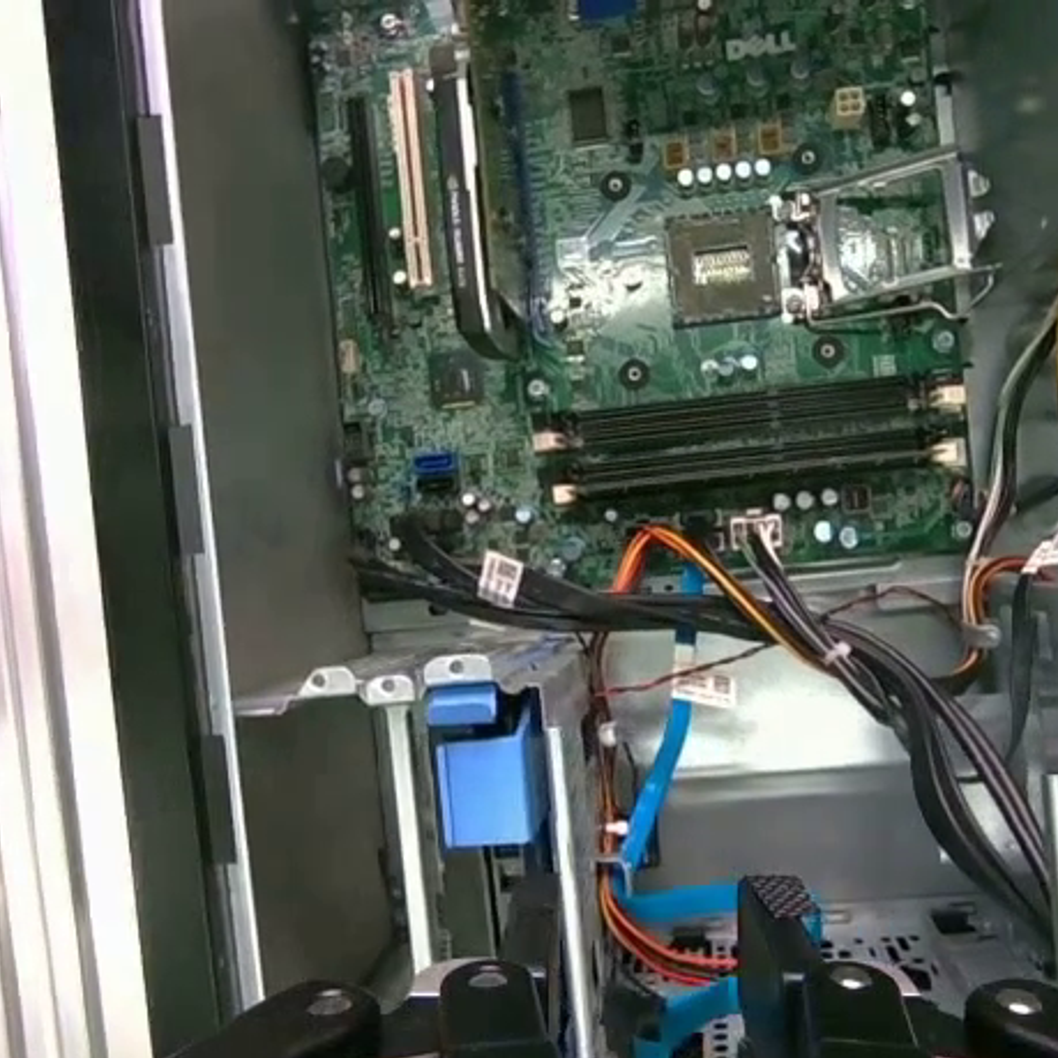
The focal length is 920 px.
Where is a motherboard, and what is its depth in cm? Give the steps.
Position in the image: (648, 282)
Opposite edges: (337, 297), (959, 272)
Size in pixels = √((959 - 337)² + (297 - 272)²) = 623 px
Actual size ≈ 24.1 cm
Distance = focal length × actual size / size in pixels = 920 × 24.1 / 623 = 35.6 cm
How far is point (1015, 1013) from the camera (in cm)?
10.9
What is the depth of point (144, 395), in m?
0.217
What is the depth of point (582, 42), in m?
0.362
